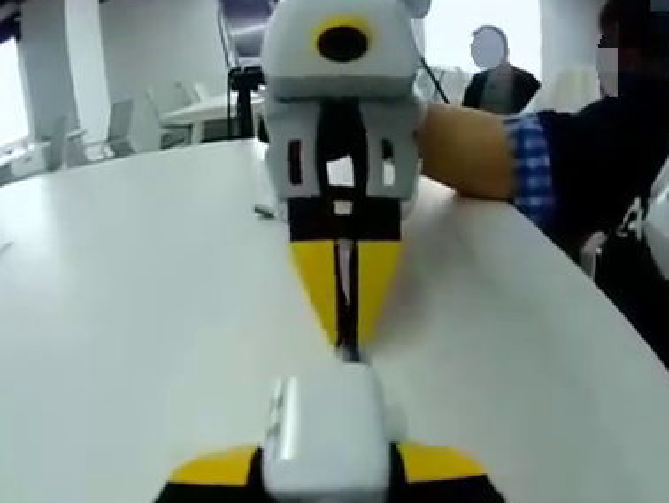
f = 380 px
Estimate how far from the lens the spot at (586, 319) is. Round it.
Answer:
18 cm
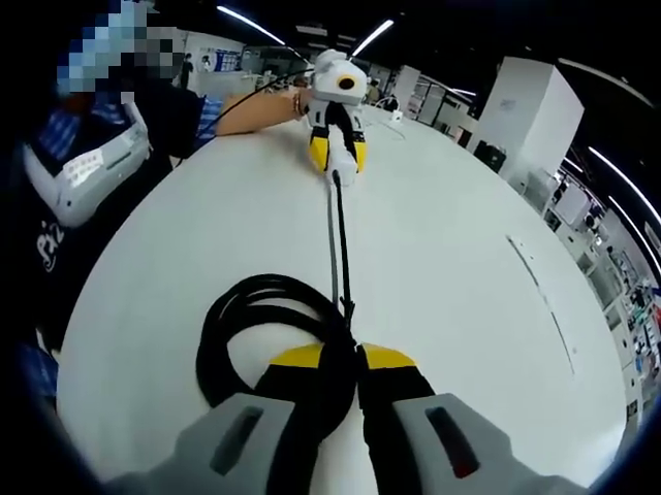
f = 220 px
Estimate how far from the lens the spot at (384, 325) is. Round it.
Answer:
15 cm
